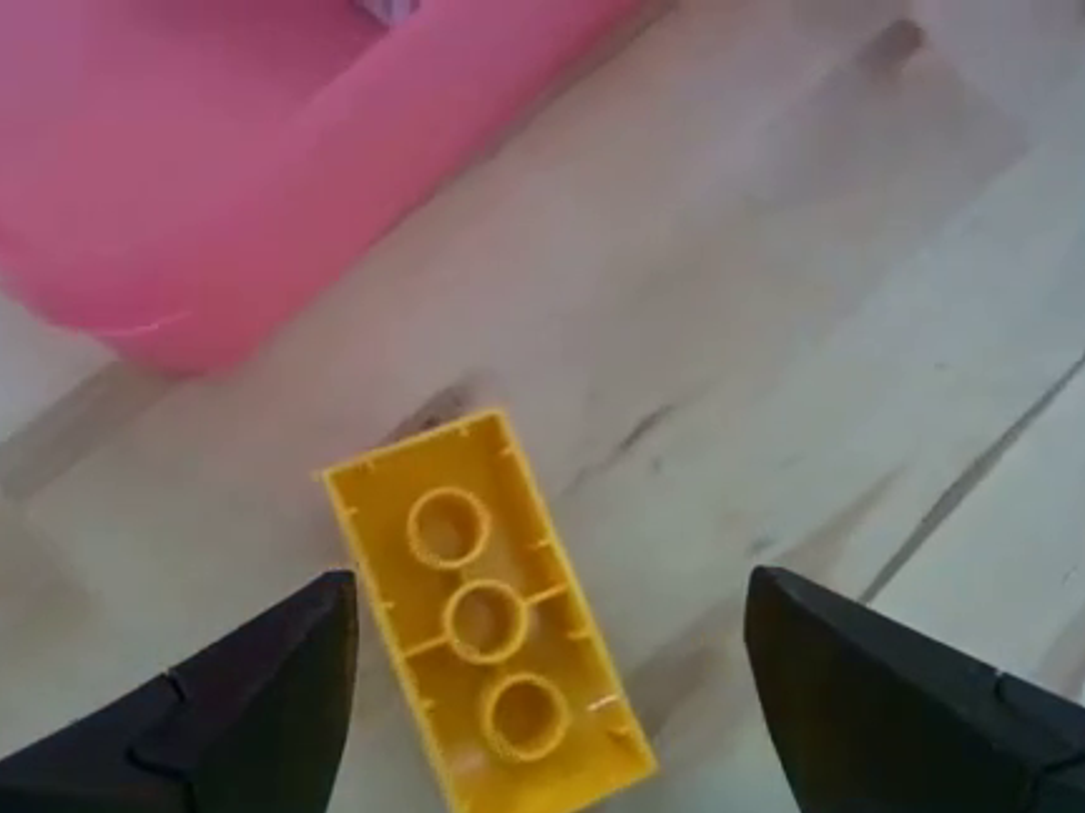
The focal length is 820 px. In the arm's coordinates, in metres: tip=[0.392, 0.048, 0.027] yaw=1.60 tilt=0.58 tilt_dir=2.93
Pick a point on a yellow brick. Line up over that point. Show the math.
Yellow brick: at (488, 626)
Spot straight below the gripper: (529, 606)
Gap right in the image ≈ -0.006 m
Gap up in the image ≈ -0.003 m
Image right, in the arm's axes = (cos(yaw), sin(yaw)) = (cos(1.60), sin(1.60)) = (-0.029, 1.000)
Image up, in the arm's axes = (-sin(yaw), cos(yaw)) = (-1.000, -0.029)
Move = gap right · image right + gap up · image up = -0.006 · (-0.029, 1.000) + (-0.003) · (-1.000, -0.029) = (0.003, -0.006) m
Target = tip + move = (0.392, 0.048) + (0.003, -0.006) = (0.395, 0.042) m
Distance to move = √(0.003² + (-0.006)²) = 0.007 m
Lined up to begin with (within 0.02 m)? 0.007 < 0.02, so yes
